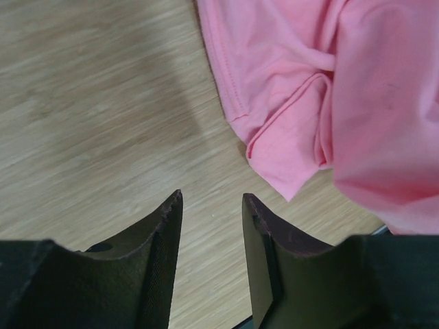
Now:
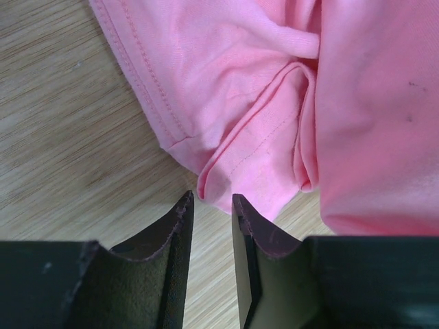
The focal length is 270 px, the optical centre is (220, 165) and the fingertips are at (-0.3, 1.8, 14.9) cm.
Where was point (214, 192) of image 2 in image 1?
[256, 160]
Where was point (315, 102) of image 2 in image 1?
[332, 101]
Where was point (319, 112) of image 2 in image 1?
[335, 107]
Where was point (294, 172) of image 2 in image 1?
[314, 154]
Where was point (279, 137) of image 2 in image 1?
[305, 125]
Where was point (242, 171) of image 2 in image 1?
[277, 147]
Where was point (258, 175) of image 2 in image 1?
[288, 152]
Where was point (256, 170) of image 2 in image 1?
[287, 147]
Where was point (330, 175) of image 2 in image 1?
[342, 156]
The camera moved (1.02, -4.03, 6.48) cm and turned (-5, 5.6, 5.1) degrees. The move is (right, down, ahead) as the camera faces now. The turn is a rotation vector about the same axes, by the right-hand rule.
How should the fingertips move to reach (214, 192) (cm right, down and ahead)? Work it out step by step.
In image 1: (256, 160)
Lens distortion: small
With the camera's turn undone = (256, 160) rotated by (5, -5.6, -5.1) degrees = (228, 134)
Shift in y = 134 - 192 = -58 px
Pixels from centre = 134 - 165 = -31 px
Depth = (focal length · move down - pixels from centre · move ahead) / shift = (270 · (-4.03) - (-31) · 6.48) / (-58) = (-1088.1 - (-200.88)) / (-58) = -887.22 / (-58) = 15.3 cm
Right of the camera = (x - centre x) · depth / focal length = (214 - 220) · 15.3 / 270 = -0.3 cm
Down from the camera = (y - centre y) · depth / focal length = (192 - 165) · 15.3 / 270 = 1.5 cm
Offset = (right, down, depth) - fingertips = (-0.3, 1.5, 15.3) - (-0.3, 1.8, 14.9) = (0.0, -0.3, 0.4) cm
Between the fingers? yes
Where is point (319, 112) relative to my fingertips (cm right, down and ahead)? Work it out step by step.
In image 1: (335, 107)
Lens distortion: small
With the camera's turn undone = (335, 107) rotated by (5, -5.6, -5.1) degrees = (301, 76)
Shift in y = 76 - 112 = -36 px
Pixels from centre = 76 - 165 = -89 px
Depth = (focal length · move down - pixels from centre · move ahead) / shift = (270 · (-4.03) - (-89) · 6.48) / (-36) = (-1088.1 - (-576.72)) / (-36) = -511.38 / (-36) = 14.2 cm
Right of the camera = (x - centre x) · depth / focal length = (319 - 220) · 14.2 / 270 = 5.2 cm
Down from the camera = (y - centre y) · depth / focal length = (112 - 165) · 14.2 / 270 = -2.8 cm
Offset = (right, down, depth) - fingertips = (5.2, -2.8, 14.2) - (-0.3, 1.8, 14.9) = (5.5, -4.6, -0.7) cm
Between the fingers? no
